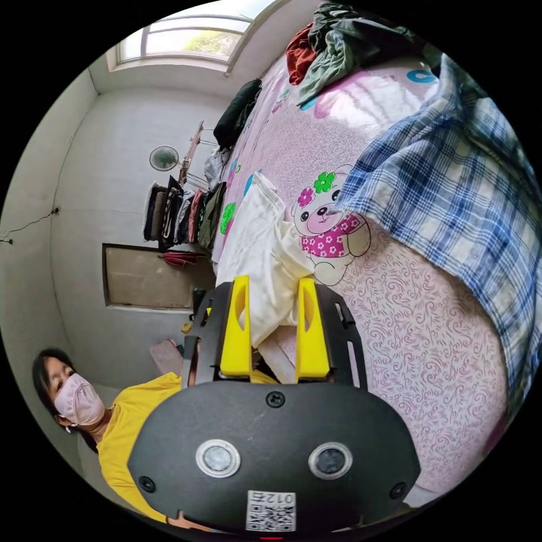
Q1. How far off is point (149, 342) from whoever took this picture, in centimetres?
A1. 237 centimetres

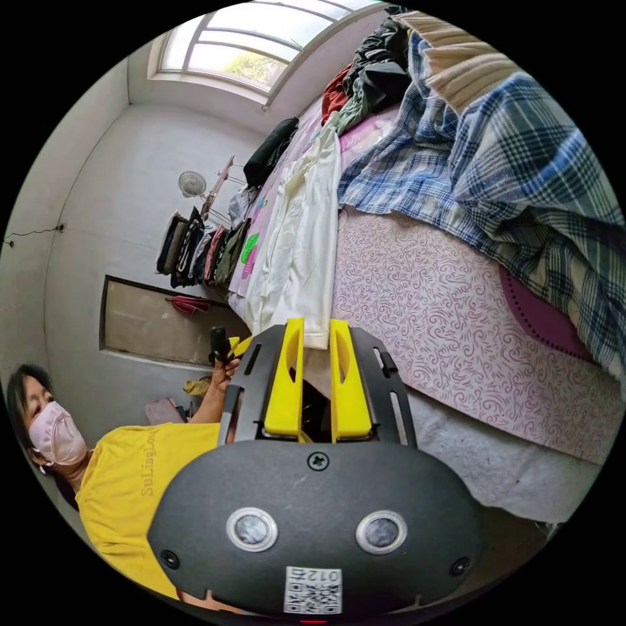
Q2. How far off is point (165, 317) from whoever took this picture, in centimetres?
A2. 209 centimetres

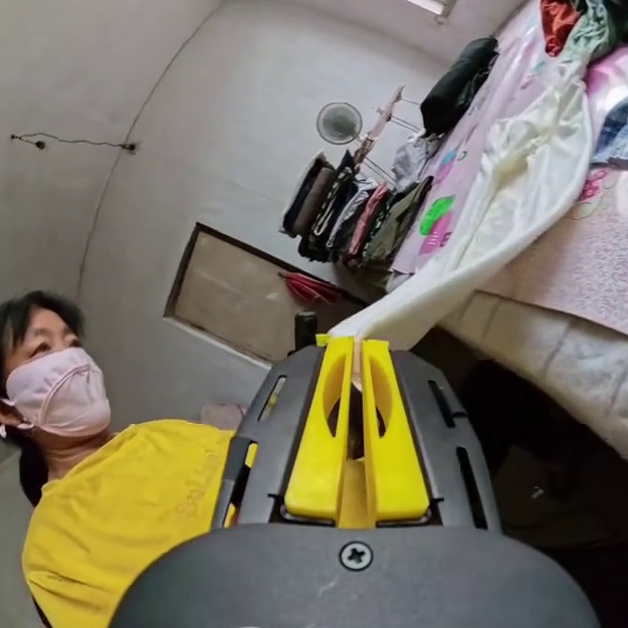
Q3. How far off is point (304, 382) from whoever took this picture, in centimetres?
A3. 9 centimetres

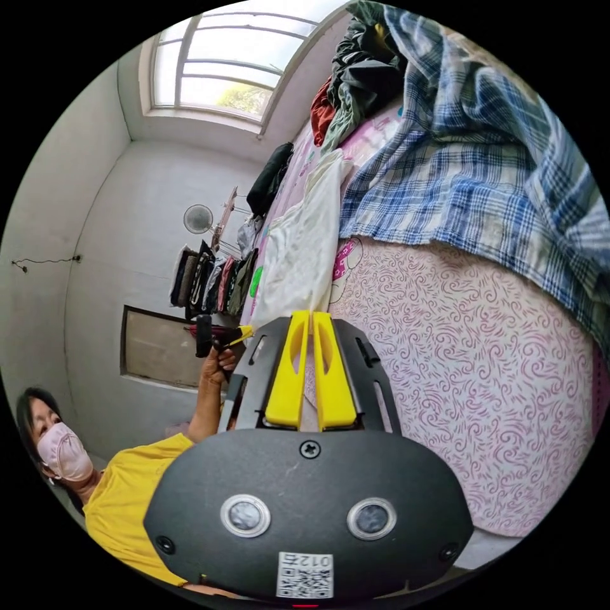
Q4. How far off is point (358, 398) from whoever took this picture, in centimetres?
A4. 6 centimetres

